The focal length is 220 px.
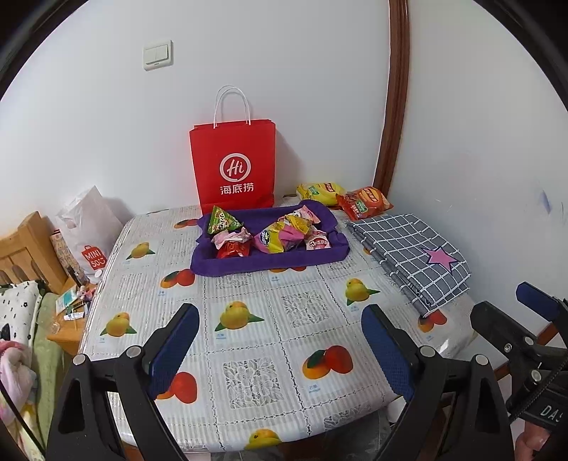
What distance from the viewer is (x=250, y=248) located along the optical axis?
521 mm

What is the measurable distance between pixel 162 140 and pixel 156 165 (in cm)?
8.6

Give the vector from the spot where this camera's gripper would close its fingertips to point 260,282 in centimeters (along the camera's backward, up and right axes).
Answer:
(-30.8, -4.0, -3.9)

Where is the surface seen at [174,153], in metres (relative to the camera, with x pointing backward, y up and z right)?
(-0.581, 0.289, -0.331)

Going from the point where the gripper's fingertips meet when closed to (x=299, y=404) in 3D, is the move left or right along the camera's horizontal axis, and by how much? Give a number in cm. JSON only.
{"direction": "right", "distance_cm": 2.7}

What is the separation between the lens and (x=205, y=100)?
1.649 ft

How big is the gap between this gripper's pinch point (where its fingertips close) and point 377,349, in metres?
0.065

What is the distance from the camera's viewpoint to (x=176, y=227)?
59.7 cm

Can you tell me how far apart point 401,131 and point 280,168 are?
19.67 inches

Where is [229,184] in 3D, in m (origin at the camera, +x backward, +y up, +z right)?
(-0.584, 0.174, -0.140)

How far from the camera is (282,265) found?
0.465 meters

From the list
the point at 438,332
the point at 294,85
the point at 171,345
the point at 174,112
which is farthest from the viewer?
the point at 294,85

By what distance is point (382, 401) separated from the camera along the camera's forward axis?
24.5 centimetres

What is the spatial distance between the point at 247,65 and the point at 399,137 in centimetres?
60.1

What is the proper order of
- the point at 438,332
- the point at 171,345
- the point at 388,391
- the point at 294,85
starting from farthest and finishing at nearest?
the point at 294,85 → the point at 438,332 → the point at 388,391 → the point at 171,345

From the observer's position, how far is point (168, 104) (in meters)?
0.474

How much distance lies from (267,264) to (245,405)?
284mm

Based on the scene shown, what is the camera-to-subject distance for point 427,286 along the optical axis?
14.96 inches

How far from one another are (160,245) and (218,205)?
20.6 centimetres

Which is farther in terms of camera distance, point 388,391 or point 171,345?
point 388,391

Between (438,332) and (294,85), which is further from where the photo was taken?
(294,85)

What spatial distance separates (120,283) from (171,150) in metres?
0.421

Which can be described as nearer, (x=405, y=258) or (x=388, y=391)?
(x=388, y=391)

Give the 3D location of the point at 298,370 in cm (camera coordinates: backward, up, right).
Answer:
(-29.1, -18.8, 2.7)

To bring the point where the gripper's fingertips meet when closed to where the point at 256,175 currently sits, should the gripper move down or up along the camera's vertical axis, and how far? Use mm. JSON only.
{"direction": "up", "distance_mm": 233}

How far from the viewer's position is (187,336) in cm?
9.2

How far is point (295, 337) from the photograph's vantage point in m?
0.338
